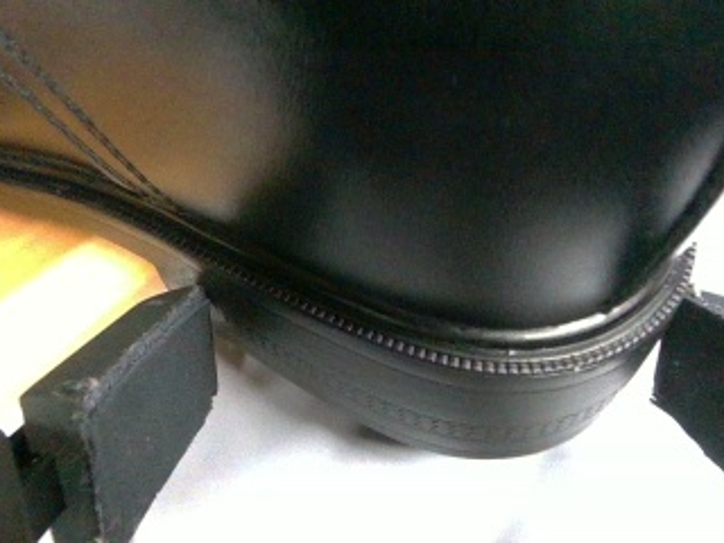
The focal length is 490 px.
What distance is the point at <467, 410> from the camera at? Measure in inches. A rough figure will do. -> Around 3 inches.
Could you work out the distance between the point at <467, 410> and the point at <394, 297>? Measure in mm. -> About 21 millimetres, straight-line.
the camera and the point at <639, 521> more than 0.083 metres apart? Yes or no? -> yes
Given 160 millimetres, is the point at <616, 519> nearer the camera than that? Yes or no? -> yes
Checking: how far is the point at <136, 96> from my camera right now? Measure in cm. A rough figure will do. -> Depth: 7 centimetres.
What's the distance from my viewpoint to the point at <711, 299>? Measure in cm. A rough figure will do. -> It's about 8 centimetres away.
